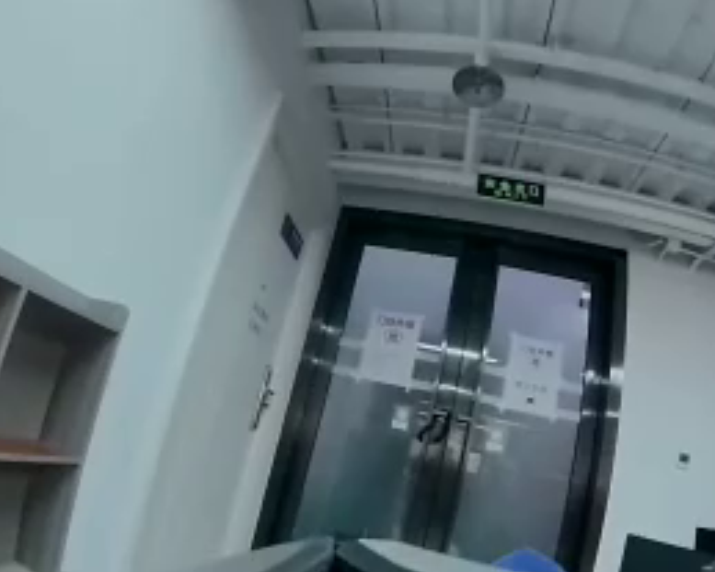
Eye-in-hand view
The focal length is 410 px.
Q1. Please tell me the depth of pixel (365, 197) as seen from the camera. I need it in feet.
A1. 9 feet

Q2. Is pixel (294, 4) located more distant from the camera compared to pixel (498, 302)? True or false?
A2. false

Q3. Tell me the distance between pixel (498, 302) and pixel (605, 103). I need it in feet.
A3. 4 feet

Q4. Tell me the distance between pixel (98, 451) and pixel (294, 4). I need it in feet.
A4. 6 feet

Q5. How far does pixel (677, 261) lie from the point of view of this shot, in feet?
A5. 8 feet

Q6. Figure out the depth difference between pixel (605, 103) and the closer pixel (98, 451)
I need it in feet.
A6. 3 feet

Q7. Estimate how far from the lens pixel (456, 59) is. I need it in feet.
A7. 6 feet

